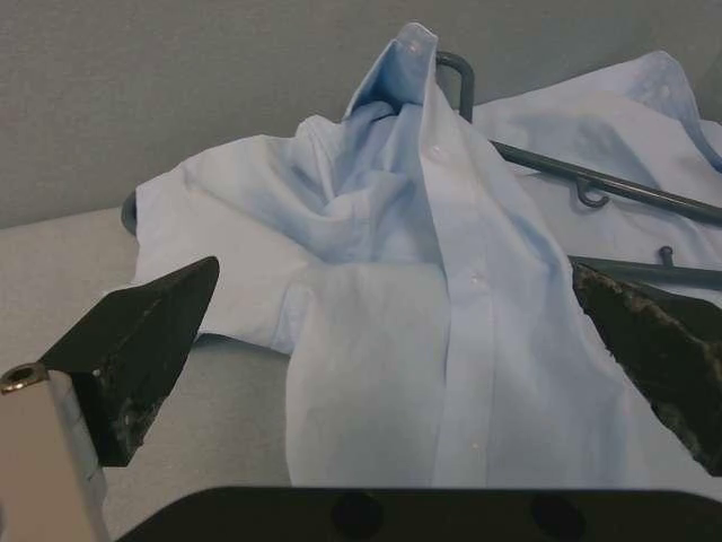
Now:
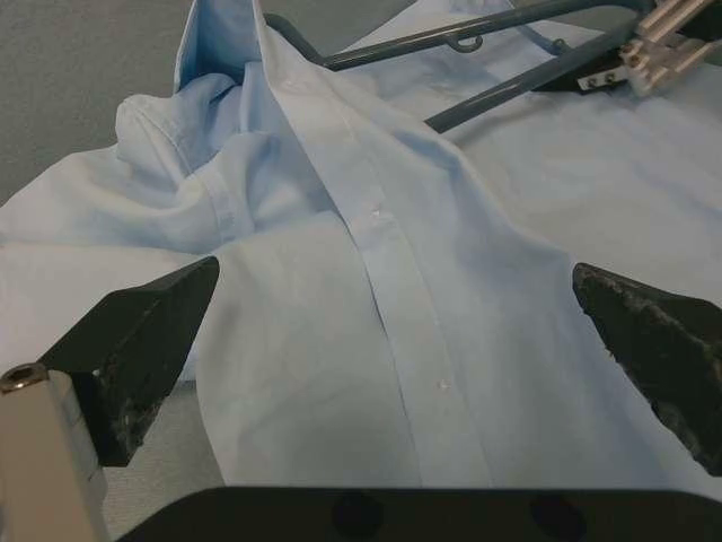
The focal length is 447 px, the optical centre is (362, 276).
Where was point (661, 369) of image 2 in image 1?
on the gripper
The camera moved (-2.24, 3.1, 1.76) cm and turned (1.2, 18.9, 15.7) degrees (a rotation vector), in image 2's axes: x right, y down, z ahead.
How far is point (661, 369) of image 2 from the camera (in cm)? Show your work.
In image 1: it moves with the camera, so can't triangulate
Estimated depth ≈ 9.1 cm
